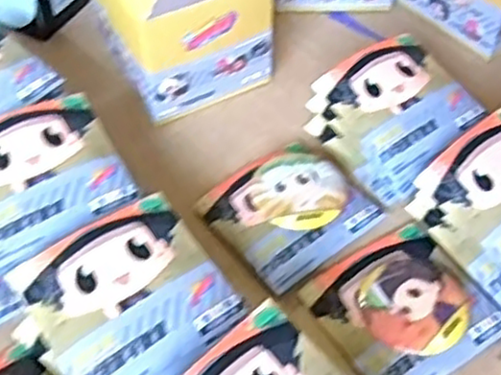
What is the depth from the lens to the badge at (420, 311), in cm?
36.7
